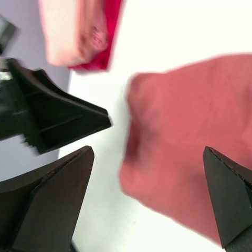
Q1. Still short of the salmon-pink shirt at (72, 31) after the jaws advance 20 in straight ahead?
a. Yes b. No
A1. b

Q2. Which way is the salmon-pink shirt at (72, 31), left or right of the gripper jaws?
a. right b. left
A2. b

